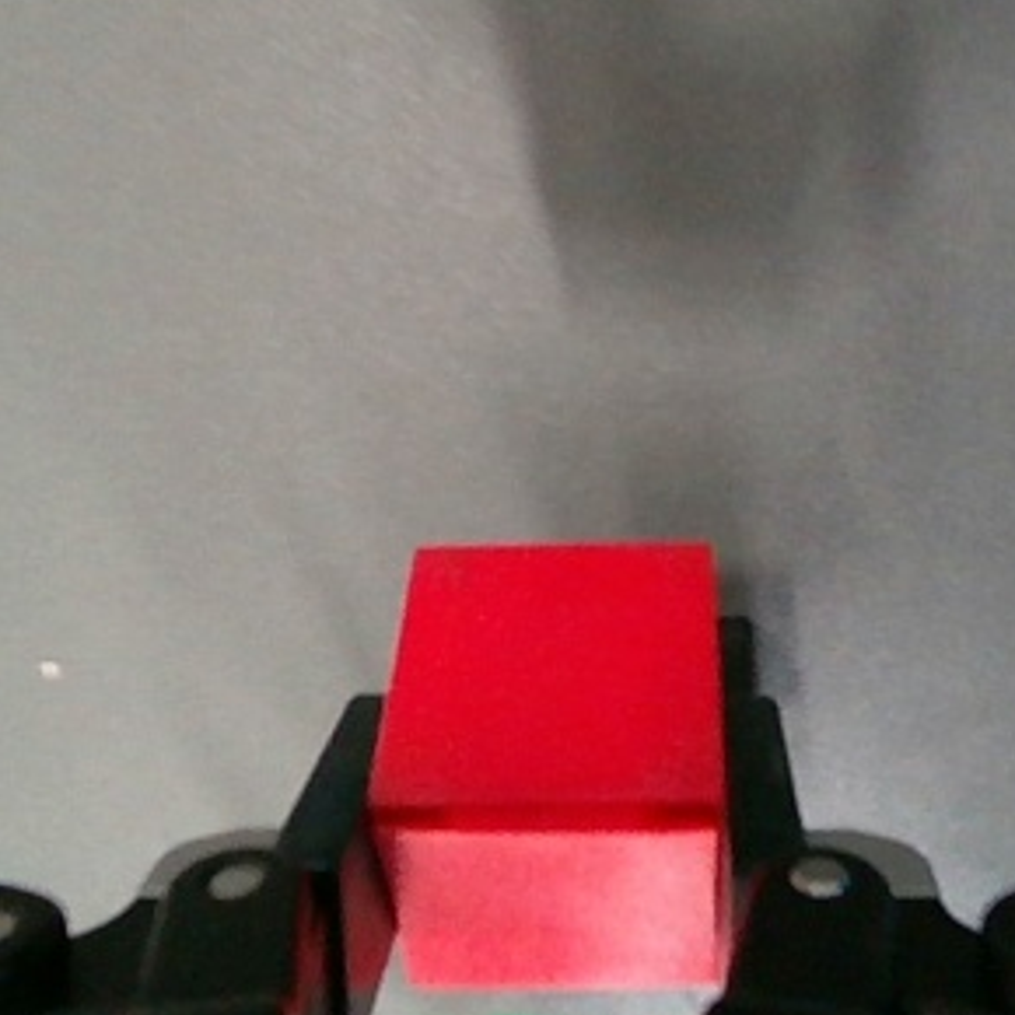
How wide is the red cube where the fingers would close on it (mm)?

35 mm

